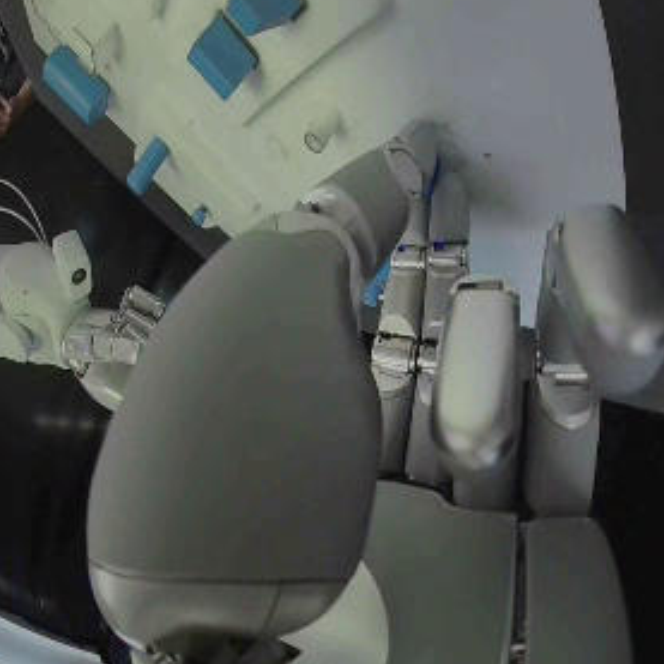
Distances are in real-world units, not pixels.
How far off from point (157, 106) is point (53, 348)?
0.264 metres

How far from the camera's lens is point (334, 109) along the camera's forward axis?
0.135 metres

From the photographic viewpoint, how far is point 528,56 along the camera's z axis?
2.80 inches

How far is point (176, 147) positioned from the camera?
227 mm

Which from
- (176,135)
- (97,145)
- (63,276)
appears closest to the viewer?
(176,135)

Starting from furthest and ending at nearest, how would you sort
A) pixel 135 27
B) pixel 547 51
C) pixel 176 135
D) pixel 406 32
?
1. pixel 176 135
2. pixel 135 27
3. pixel 406 32
4. pixel 547 51

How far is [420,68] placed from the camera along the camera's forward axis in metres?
0.096

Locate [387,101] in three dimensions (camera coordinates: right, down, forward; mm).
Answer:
(22, -75, 116)

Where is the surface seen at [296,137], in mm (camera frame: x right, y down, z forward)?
(-21, -88, 168)

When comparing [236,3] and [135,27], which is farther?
[135,27]

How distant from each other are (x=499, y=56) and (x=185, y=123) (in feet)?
0.713

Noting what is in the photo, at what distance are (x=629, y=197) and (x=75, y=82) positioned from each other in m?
0.372

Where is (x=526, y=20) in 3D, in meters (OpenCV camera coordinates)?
(0.055, -0.069, 0.063)

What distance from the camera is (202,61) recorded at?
106 millimetres

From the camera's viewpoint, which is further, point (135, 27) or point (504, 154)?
point (135, 27)

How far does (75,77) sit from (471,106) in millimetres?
307

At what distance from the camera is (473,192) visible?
0.130 metres

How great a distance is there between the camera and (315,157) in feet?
0.570

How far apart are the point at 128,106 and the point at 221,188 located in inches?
4.70

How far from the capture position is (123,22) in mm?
141

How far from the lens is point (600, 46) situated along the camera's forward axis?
0.180 ft

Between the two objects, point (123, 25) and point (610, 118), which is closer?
point (610, 118)

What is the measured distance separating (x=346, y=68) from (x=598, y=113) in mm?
94
